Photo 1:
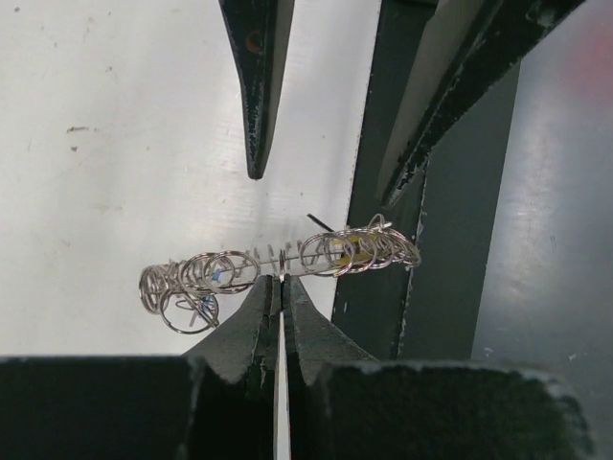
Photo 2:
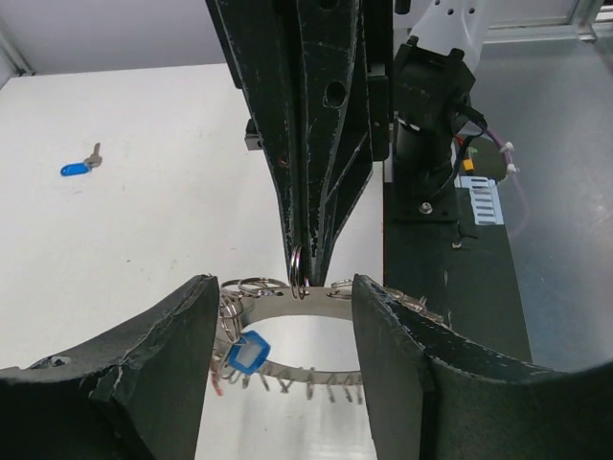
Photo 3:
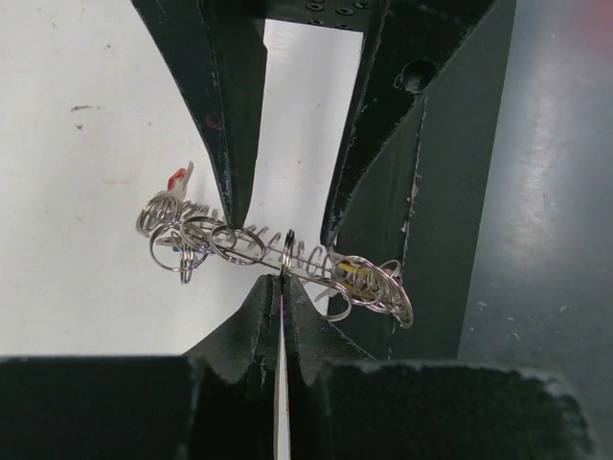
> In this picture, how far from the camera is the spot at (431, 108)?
Approximately 370 mm
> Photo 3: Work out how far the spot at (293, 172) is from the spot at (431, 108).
Approximately 133 mm
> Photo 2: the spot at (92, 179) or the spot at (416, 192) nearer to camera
The spot at (416, 192)
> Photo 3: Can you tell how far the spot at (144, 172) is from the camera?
Approximately 353 mm
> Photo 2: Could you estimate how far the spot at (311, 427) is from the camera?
Approximately 356 mm
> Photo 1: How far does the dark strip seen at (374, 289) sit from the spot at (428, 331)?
Approximately 60 mm
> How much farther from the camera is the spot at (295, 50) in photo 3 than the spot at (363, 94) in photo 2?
170 mm
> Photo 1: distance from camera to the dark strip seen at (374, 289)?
Approximately 359 mm
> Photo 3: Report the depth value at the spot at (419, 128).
Approximately 371 mm
